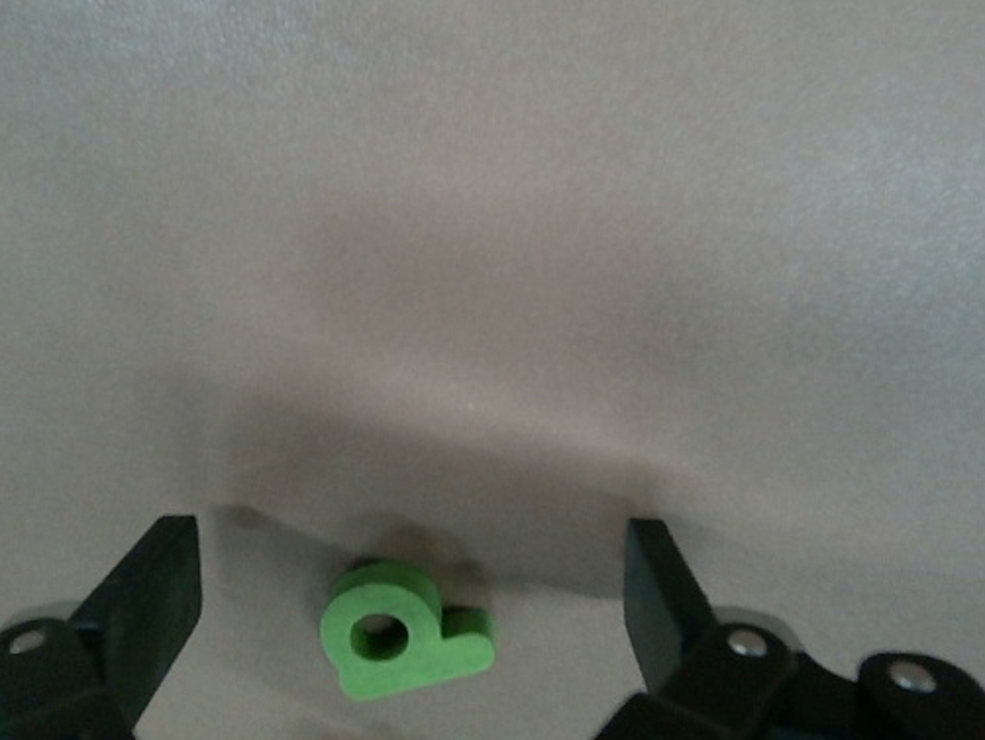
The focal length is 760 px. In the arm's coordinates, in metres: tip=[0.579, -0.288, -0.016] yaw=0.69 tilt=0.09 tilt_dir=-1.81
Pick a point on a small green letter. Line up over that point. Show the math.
Small green letter: pixel (407, 629)
Going straight down, the gripper lands at: (411, 564)
Error right in the image ≈ 0.001 m
Error up in the image ≈ -0.008 m
Image right, in the arm's axes = (cos(yaw), sin(yaw)) = (cos(0.69), sin(0.69)) = (0.771, 0.637)
Image up, in the arm's axes = (-sin(yaw), cos(yaw)) = (-0.637, 0.771)
Move = error right * image right + error up * image up = 0.001 * (0.771, 0.637) + (-0.008) * (-0.637, 0.771) = (0.006, -0.006) m
New position = tip + move = (0.579, -0.288) + (0.006, -0.006) = (0.585, -0.294) m
Length of the move = sqrt(0.006^2 + (-0.006)^2) = 0.008 m
Lined up to begin with (within 0.02 m)? 0.008 < 0.02, so yes
